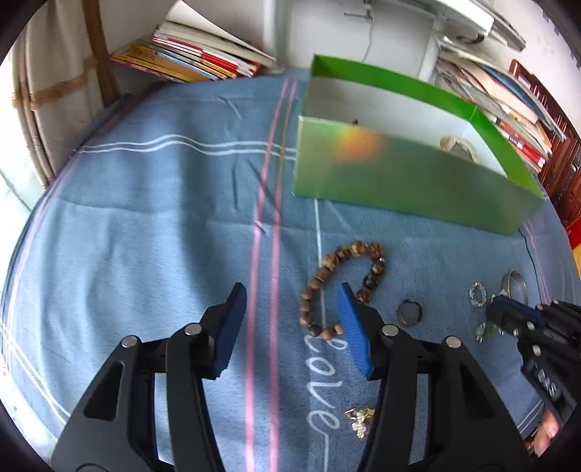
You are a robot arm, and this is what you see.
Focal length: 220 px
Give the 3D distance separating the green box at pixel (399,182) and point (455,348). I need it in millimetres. 124 millimetres
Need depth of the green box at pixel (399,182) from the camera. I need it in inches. 5.9 inches
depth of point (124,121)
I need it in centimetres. 26.6 centimetres
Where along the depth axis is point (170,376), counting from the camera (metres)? 0.050 metres
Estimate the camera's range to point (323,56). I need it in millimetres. 226 millimetres
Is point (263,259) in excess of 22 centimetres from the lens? No
